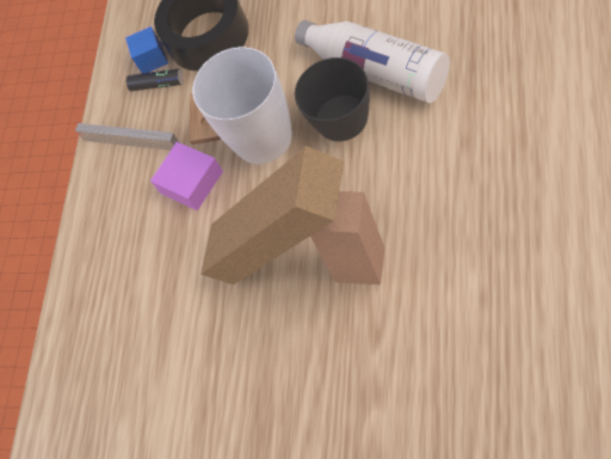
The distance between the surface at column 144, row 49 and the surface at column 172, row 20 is 5.4 centimetres.
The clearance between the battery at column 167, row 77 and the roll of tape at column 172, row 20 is 0.8 centimetres.
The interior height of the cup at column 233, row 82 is 10.9 centimetres.
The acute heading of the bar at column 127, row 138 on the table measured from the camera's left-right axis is 14°.
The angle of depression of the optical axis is 61°.
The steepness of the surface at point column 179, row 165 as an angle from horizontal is 0°.
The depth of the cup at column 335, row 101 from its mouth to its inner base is 6.0 centimetres.
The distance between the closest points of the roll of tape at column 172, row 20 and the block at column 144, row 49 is 0.5 centimetres.
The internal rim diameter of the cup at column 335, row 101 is 8.2 centimetres.
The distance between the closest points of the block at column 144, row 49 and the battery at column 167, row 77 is 0.8 centimetres.
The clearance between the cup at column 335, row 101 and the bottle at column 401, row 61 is 0.8 centimetres.
